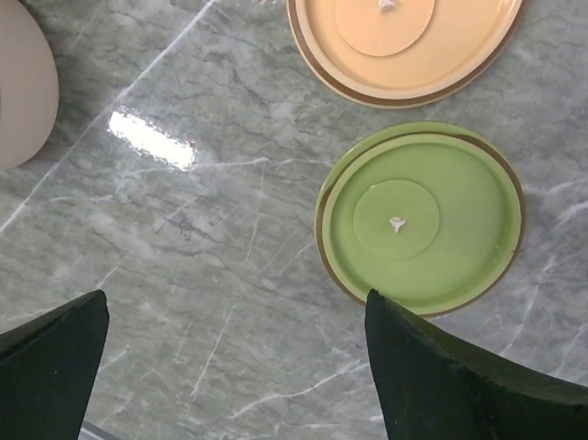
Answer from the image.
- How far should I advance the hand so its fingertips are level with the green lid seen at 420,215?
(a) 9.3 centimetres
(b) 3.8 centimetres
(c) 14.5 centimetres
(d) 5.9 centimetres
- a
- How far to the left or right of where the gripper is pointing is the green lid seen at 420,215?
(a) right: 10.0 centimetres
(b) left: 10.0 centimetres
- a
